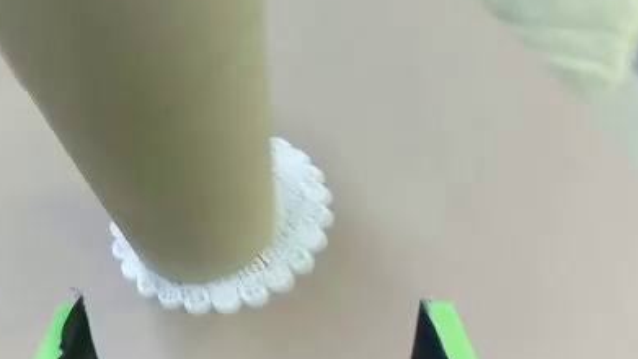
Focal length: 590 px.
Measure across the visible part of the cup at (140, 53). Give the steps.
True span ≈ 7.4 cm
Endpoints: (4, 59), (267, 49)
Span in pixels = √((267 − 4)² + (59 − 49)²) = 263 px
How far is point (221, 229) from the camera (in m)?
0.21
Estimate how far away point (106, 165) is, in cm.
17.5
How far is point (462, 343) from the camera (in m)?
0.11
